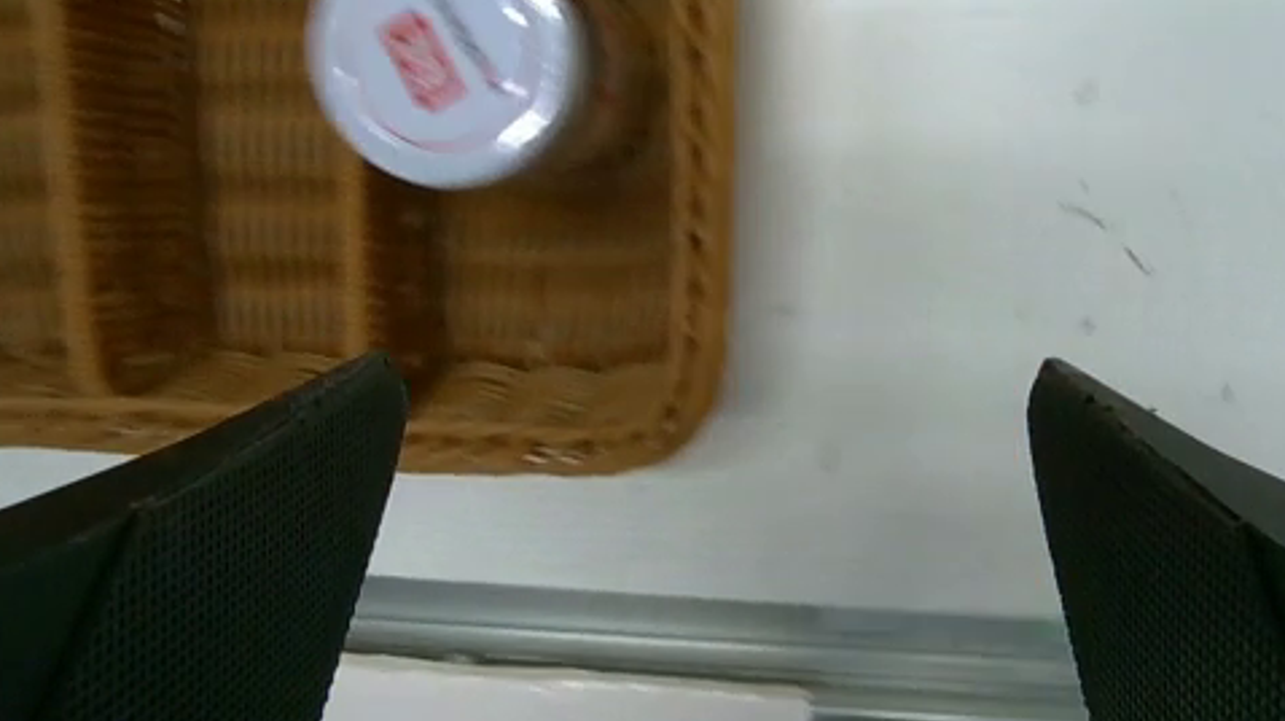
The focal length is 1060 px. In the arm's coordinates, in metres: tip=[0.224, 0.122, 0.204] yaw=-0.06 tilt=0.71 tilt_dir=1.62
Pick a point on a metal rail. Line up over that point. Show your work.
Metal rail: pixel (700, 644)
Spot straight below the gripper: (795, 207)
Error right in the picture ≈ -0.032 m
Error up in the picture ≈ -0.159 m
Picture right, in the arm's axes = (cos(yaw), sin(yaw)) = (cos(-0.06), sin(-0.06)) = (0.998, -0.060)
Picture up, in the arm's axes = (-sin(yaw), cos(yaw)) = (0.060, 0.998)
Move = error right × picture right + error up × picture up = -0.032 × (0.998, -0.060) + (-0.159) × (0.060, 0.998) = (-0.041, -0.157) m
New position = tip + move = (0.224, 0.122) + (-0.041, -0.157) = (0.183, -0.035) m
Length of the move = √((-0.041)² + (-0.157)²) = 0.162 m
Lined up already (within 0.02 m)? 0.162 ≥ 0.02, so no
